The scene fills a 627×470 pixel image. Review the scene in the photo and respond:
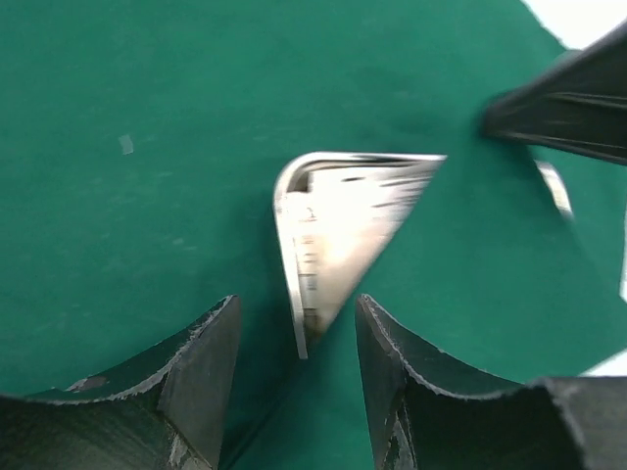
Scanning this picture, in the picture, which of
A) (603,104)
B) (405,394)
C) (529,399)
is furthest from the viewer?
(603,104)

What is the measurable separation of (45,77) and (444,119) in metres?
0.272

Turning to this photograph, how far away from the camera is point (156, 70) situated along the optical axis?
212 millimetres

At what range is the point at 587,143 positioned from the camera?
0.601ft

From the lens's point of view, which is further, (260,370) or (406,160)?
(406,160)

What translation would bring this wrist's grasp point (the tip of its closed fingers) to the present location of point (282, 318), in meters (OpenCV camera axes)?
(-0.013, 0.021, 0.067)

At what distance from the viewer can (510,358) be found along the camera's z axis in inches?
11.49

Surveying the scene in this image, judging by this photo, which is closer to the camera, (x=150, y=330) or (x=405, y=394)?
(x=405, y=394)

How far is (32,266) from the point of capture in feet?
0.549

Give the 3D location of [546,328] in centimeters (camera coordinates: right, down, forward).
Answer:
(19.1, 7.6, 31.9)

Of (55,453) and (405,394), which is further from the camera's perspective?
(405,394)

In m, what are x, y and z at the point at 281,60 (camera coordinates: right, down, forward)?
(-0.025, -0.118, 0.252)

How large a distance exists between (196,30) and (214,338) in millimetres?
201

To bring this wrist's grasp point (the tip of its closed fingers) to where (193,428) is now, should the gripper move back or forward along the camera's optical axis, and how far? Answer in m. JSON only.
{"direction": "back", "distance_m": 0.061}

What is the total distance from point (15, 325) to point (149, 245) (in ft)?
0.207

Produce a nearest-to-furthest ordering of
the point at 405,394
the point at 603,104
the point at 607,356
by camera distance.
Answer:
the point at 405,394 < the point at 603,104 < the point at 607,356

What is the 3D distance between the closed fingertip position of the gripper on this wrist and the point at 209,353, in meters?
0.053

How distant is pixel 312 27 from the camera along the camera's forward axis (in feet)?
0.888

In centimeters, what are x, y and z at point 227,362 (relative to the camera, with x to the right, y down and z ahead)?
(-3.0, 4.0, 12.2)

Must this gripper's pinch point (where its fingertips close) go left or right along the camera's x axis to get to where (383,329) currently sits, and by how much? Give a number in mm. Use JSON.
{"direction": "right", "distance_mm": 26}

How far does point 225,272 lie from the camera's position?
0.206 meters

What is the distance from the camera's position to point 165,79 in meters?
0.213

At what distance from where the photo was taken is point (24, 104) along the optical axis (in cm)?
17.9

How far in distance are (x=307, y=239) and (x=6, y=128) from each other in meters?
0.150

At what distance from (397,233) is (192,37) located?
17.8 centimetres

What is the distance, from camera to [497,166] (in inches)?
13.17

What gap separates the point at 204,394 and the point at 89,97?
17.2 centimetres
